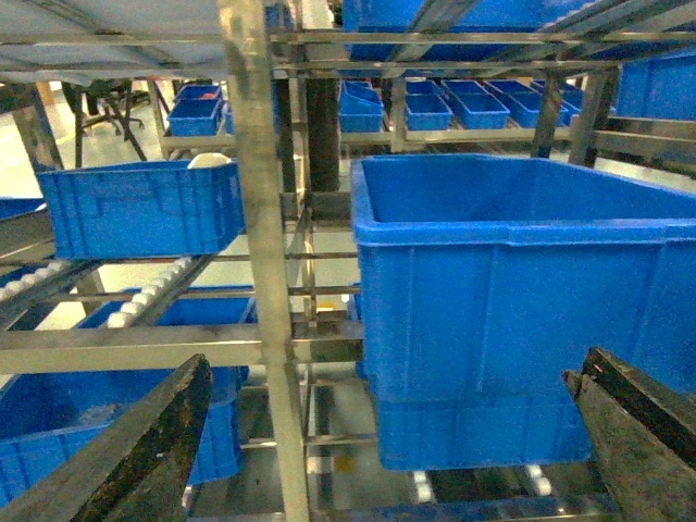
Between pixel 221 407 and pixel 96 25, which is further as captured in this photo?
pixel 221 407

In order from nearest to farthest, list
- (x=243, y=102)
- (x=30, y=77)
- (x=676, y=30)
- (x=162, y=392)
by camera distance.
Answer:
(x=162, y=392) → (x=243, y=102) → (x=676, y=30) → (x=30, y=77)

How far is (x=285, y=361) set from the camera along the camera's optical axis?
551mm

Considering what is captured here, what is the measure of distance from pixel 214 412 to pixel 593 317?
25.98 inches

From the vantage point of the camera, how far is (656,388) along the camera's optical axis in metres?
0.083

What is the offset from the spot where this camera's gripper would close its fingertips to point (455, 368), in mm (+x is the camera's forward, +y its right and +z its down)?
(296, 78, 63)

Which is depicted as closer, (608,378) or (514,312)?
(608,378)

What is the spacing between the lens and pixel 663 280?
36.5cm

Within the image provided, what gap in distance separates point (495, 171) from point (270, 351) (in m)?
0.521

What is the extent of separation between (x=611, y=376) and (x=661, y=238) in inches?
12.17

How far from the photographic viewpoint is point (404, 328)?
1.234 ft

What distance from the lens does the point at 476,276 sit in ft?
1.169

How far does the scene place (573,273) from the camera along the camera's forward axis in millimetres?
358

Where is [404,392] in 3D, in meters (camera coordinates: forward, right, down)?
(0.405, 0.042, 0.109)

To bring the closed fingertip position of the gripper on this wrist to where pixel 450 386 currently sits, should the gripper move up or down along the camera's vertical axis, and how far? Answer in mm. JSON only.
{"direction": "down", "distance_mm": 82}

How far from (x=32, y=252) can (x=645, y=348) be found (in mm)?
1203

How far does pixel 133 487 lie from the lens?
7.0cm

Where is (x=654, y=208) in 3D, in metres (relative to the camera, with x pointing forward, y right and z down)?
(0.495, 0.334, -0.074)

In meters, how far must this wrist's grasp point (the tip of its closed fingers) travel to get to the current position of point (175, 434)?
0.047

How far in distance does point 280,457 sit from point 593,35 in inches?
30.71

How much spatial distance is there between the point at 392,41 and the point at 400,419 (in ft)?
2.045

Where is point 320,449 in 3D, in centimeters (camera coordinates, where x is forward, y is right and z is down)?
(121.0, -10.5, 48.7)

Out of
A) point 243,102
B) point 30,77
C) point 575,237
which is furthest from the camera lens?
point 30,77

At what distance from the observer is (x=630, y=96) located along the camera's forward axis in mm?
1175

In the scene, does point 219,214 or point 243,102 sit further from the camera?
point 219,214

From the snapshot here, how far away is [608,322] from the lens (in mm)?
379

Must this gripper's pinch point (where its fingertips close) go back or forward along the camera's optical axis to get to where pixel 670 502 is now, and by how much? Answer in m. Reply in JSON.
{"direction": "back", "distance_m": 0.023}
